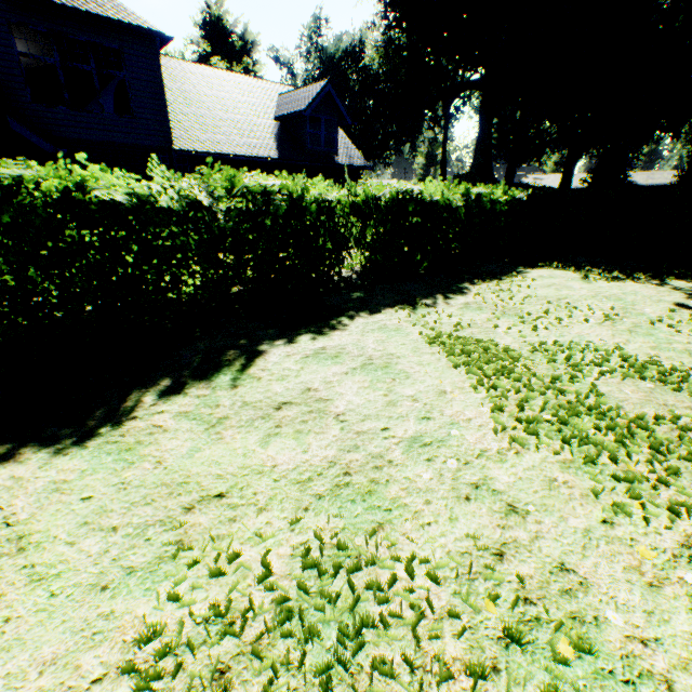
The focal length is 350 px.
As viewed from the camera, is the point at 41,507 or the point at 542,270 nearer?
the point at 41,507

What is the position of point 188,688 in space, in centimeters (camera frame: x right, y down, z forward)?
(-76, 164, 166)

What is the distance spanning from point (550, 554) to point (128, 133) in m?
16.2

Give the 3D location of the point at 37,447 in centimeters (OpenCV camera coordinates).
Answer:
(-296, 97, 332)

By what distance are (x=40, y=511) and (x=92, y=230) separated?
361cm

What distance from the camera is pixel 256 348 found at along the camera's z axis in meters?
4.96

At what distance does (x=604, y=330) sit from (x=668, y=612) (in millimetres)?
5166

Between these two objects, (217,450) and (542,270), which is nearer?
(217,450)

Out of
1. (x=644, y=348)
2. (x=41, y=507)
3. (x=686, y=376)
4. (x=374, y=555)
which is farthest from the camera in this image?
(x=644, y=348)

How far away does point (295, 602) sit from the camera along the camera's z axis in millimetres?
2072

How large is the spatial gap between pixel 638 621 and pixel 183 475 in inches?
131

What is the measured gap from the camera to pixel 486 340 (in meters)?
5.91

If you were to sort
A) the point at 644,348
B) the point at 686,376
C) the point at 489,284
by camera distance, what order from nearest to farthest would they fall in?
1. the point at 686,376
2. the point at 644,348
3. the point at 489,284

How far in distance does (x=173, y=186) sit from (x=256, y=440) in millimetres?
4194

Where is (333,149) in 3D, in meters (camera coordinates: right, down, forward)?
(-0.66, -10.40, 18.34)

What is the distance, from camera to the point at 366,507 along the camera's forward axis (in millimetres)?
2703

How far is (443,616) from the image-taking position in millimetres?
1993

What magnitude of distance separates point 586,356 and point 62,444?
22.0ft

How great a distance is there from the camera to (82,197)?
4.71 metres

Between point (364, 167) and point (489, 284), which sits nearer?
point (489, 284)

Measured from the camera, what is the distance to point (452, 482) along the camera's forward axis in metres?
2.84

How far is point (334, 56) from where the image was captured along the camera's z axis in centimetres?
5272

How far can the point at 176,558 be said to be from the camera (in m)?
2.39
